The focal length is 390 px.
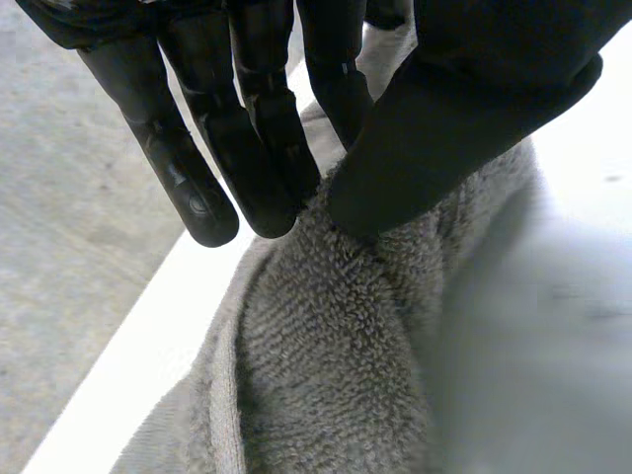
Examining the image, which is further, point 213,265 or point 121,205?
point 121,205

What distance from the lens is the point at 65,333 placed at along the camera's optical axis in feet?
1.98

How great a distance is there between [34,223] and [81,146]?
0.482 ft

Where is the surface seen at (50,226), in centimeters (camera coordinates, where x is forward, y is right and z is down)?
(60.6, -42.0, -2.2)

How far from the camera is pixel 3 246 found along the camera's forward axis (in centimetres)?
56.9

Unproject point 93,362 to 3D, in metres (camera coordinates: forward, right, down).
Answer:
(0.618, -0.360, 0.197)

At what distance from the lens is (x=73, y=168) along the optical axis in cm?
63.4

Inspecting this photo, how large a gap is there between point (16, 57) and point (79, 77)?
8.4cm

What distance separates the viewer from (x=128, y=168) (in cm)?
68.6

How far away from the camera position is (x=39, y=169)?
605mm

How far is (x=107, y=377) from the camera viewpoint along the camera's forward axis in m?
0.55

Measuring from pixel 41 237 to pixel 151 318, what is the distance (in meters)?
0.22

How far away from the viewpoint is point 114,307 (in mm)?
647

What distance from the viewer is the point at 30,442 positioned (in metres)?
0.56

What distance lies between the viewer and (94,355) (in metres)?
0.62

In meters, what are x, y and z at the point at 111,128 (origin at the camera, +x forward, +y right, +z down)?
(0.675, -0.361, -0.196)

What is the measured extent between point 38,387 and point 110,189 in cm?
32.7

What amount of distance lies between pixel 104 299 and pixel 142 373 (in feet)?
0.73
